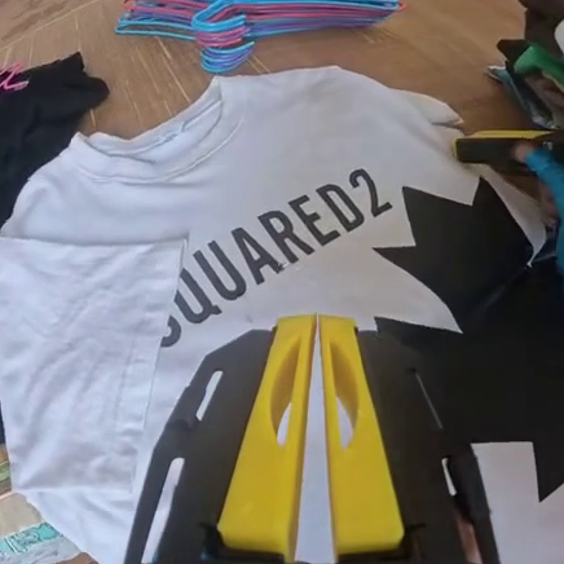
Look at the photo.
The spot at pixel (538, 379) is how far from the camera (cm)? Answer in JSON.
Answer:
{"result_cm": 26.2}
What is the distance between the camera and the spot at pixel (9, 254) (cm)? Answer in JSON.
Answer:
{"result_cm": 33.5}
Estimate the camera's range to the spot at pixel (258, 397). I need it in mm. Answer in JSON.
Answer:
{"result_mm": 89}
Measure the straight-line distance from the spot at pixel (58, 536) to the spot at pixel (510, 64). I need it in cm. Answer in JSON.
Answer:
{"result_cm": 84.6}
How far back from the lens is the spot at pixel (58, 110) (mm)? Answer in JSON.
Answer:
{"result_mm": 437}
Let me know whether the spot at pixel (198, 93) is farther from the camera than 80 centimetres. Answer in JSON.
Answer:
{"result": false}
